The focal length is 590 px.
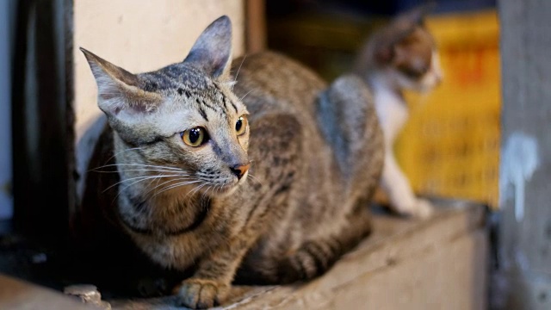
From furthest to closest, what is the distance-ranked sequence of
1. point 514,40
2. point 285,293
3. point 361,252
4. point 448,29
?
point 448,29 → point 514,40 → point 361,252 → point 285,293

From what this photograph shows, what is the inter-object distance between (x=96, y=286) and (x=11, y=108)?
661 mm

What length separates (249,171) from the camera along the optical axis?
1439 mm

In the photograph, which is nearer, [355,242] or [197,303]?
[197,303]

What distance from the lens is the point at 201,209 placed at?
4.41 ft

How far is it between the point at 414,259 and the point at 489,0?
2.48 meters

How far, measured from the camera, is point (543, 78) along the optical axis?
6.68ft

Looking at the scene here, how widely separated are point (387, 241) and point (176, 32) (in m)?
0.91

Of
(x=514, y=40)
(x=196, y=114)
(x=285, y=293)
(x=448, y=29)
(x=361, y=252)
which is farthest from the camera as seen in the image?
(x=448, y=29)

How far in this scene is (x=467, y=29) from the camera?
151 inches

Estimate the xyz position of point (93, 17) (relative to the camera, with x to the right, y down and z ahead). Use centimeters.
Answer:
(-47, -35, 151)

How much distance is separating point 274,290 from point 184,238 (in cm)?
27

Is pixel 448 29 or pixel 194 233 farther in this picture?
pixel 448 29

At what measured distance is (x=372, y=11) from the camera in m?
3.93

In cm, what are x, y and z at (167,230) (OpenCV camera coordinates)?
(-24, 17, 132)

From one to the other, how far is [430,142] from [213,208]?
2897mm

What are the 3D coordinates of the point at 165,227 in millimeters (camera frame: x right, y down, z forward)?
(-245, 162, 1319)

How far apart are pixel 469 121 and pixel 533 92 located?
191 cm

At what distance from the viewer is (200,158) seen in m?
1.17

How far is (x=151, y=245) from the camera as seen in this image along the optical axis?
135 centimetres

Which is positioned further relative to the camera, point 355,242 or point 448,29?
point 448,29

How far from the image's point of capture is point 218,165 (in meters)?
1.18

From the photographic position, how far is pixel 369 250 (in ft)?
5.86
